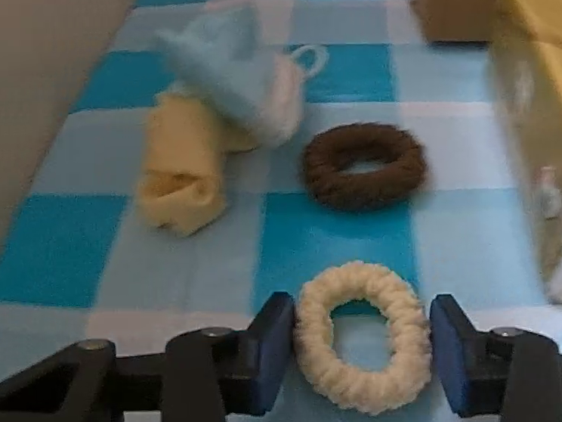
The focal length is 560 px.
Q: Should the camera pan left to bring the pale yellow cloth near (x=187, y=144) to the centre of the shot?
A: yes
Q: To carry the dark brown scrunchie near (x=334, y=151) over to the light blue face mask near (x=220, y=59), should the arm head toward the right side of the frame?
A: no
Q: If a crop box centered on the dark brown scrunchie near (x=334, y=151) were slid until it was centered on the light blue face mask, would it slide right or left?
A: left
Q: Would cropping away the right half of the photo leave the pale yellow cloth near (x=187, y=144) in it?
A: yes
